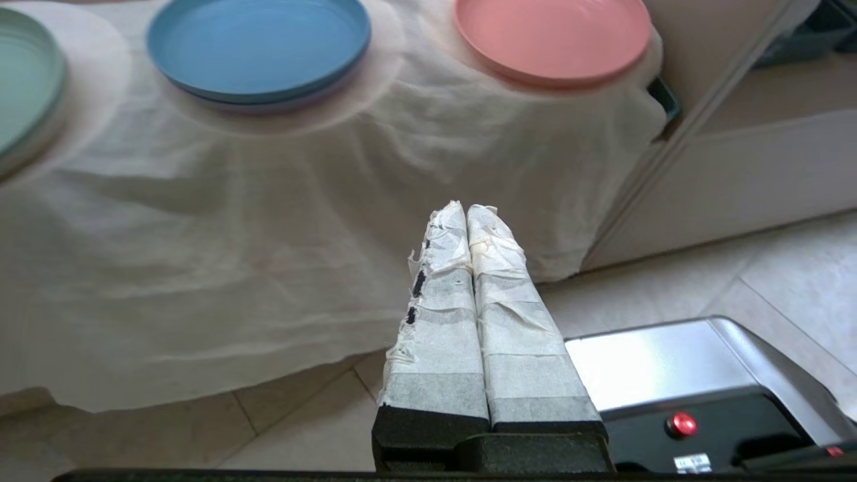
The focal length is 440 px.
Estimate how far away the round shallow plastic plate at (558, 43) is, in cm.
42.8
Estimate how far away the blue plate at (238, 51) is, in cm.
37.5
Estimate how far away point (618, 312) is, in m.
0.81
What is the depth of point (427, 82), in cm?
41.1
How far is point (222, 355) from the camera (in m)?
0.45
